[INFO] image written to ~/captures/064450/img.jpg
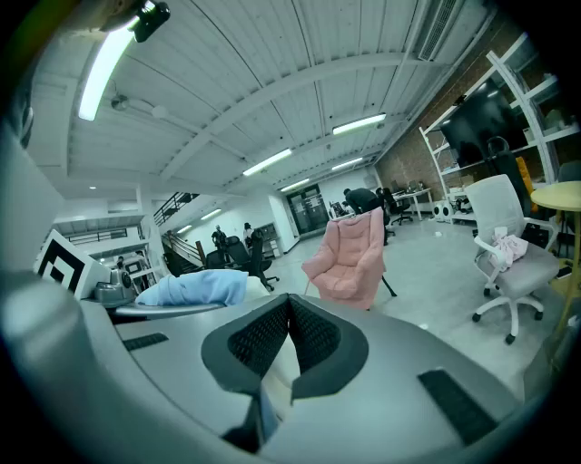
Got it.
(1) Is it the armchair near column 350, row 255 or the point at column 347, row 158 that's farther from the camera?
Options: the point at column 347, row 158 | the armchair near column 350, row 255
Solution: the point at column 347, row 158
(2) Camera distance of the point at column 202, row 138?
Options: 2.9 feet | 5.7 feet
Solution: 5.7 feet
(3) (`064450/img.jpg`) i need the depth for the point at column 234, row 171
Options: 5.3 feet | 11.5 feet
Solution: 11.5 feet
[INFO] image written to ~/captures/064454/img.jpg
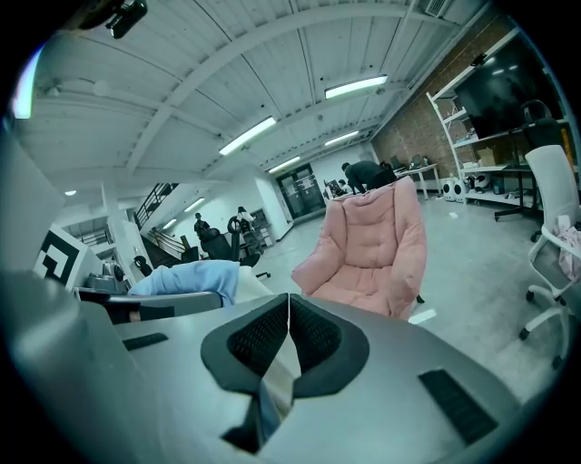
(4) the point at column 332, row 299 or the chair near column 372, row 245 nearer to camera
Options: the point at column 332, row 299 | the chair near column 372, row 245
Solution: the point at column 332, row 299
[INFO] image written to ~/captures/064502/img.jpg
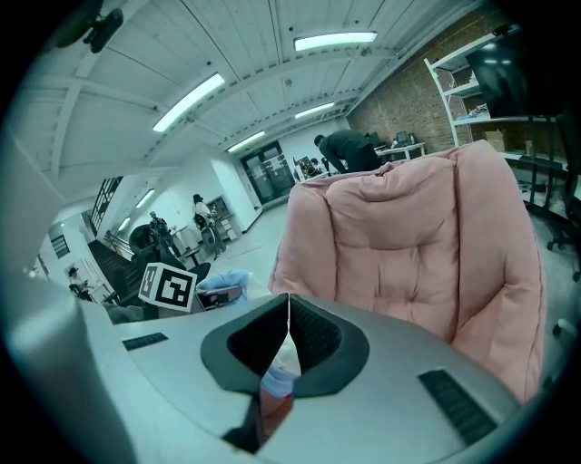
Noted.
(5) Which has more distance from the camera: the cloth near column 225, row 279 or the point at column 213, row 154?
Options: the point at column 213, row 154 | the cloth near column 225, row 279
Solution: the point at column 213, row 154
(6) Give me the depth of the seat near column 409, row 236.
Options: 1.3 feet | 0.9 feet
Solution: 0.9 feet
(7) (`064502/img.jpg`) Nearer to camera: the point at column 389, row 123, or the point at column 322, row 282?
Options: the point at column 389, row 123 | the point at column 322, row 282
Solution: the point at column 322, row 282
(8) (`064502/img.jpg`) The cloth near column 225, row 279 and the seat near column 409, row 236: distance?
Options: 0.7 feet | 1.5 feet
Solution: 1.5 feet
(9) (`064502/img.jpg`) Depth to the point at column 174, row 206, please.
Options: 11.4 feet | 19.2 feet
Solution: 11.4 feet
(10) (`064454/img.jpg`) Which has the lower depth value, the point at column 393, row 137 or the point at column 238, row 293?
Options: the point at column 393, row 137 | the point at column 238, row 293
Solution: the point at column 238, row 293
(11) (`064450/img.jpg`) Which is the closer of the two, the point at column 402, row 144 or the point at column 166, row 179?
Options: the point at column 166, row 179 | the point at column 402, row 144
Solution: the point at column 166, row 179
